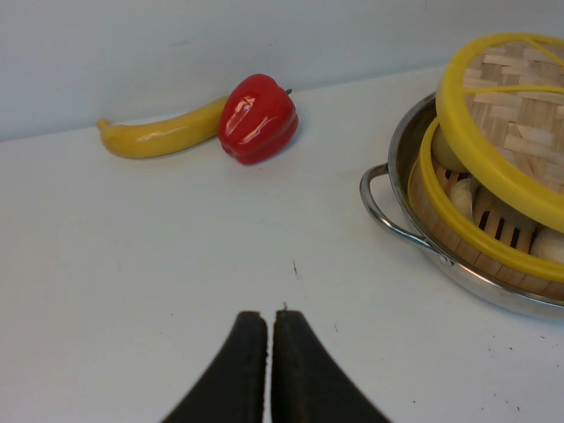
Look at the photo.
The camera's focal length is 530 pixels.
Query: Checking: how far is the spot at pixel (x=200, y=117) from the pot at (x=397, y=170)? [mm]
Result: 231 mm
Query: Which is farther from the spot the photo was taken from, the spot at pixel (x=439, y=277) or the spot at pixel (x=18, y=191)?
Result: the spot at pixel (x=18, y=191)
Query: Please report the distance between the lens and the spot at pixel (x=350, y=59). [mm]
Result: 649 mm
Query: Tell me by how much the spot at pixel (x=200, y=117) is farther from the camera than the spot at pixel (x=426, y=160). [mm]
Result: 113 mm
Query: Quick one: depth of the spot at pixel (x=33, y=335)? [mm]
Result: 452 mm
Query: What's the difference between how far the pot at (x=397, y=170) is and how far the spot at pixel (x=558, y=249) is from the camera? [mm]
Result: 63 mm
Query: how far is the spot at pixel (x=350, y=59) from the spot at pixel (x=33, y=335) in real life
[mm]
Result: 461 mm
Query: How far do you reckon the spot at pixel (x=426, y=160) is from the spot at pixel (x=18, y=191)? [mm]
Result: 423 mm
